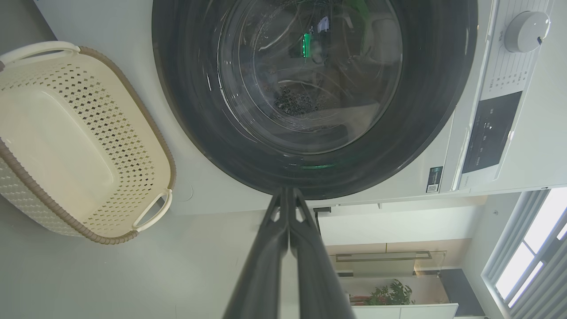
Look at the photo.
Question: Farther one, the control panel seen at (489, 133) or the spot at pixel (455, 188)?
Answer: spot at pixel (455, 188)

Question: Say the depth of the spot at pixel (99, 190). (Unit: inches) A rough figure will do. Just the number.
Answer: 14

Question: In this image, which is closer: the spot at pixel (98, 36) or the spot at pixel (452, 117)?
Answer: spot at pixel (98, 36)

